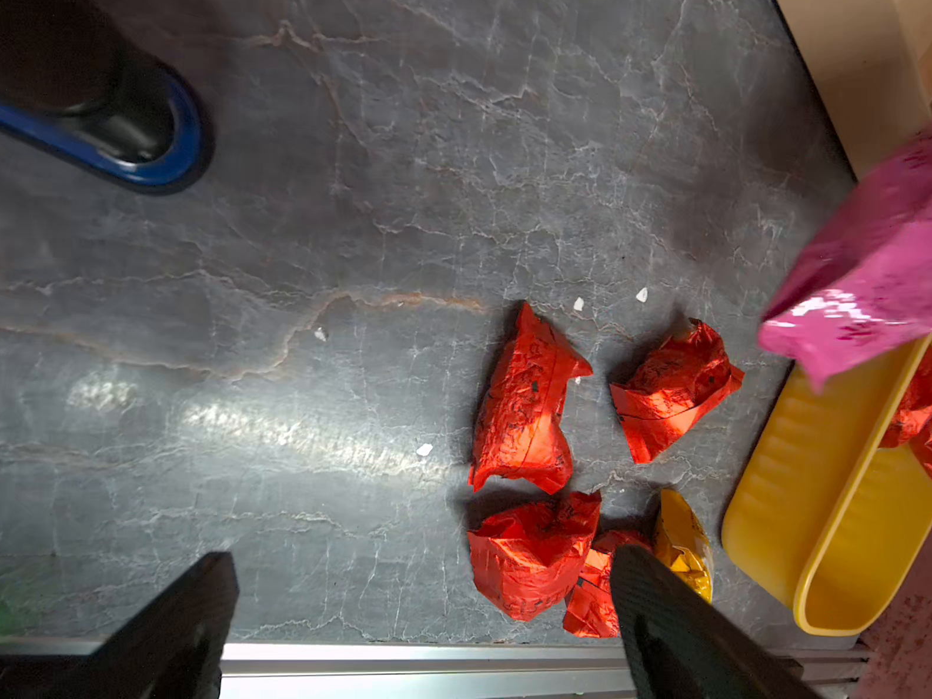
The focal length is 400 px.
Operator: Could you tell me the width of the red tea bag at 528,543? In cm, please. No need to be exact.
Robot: Somewhere near 7 cm.
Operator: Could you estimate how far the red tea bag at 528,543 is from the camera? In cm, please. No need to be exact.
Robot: Around 21 cm.
